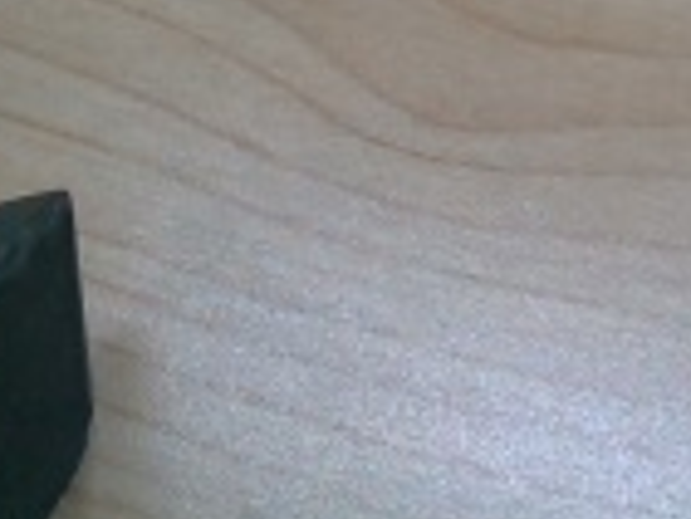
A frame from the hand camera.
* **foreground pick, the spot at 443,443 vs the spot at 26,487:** spot at 26,487
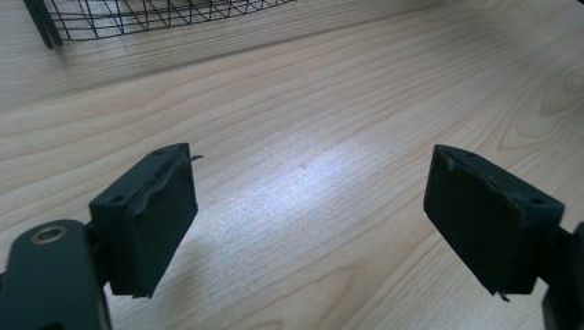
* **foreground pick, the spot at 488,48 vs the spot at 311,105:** spot at 311,105
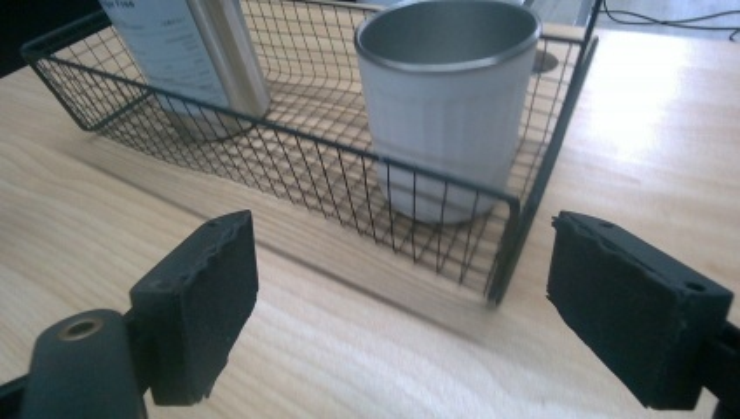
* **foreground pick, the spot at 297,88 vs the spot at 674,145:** spot at 674,145
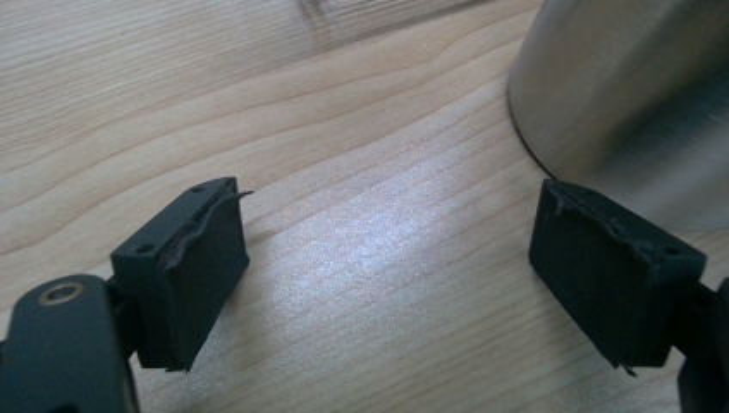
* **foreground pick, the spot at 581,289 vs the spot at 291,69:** spot at 581,289
